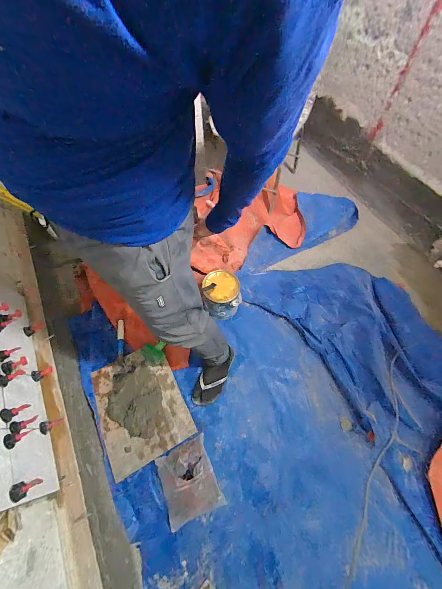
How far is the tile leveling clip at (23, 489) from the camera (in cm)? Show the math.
Edges: (12, 502), (42, 478)
Physical size ≈ 7.7 cm
Size in the image = √((42 − 12)² + (502 − 478)²) = 38 px
Focal length ≈ 260 px
Depth = focal length × physical size / size in the image = 260 × 7.7 / 38 = 52.7 cm
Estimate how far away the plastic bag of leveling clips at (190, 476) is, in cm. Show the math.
Edges: (175, 447), (199, 516)
Physical size ≈ 26.7 cm
Size in the image = √((199 − 175)² + (516 − 447)²) = 73 px
Depth = focal length × physical size / size in the image = 260 × 26.7 / 73 = 95.1 cm
